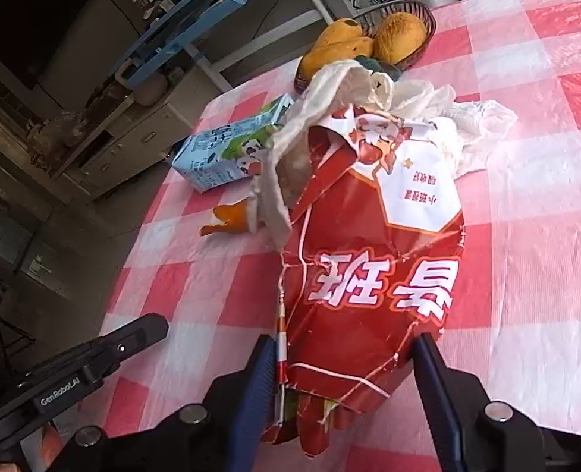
Q: Let me know the depth of the spot at (575, 462). A rough figure will do. Spell it out.
A: five centimetres
Q: When you look at this photo, can you tell me which of the two, the spot at (103, 134) or the spot at (430, 311), is positioned farther away from the camera that took it?
A: the spot at (103, 134)
Q: In terms of distance from the camera, does the spot at (298, 93) exceed the spot at (275, 387)?
A: yes
Q: Between the spot at (466, 340) and the spot at (233, 428), which is further from where the shot was taken?
A: the spot at (466, 340)
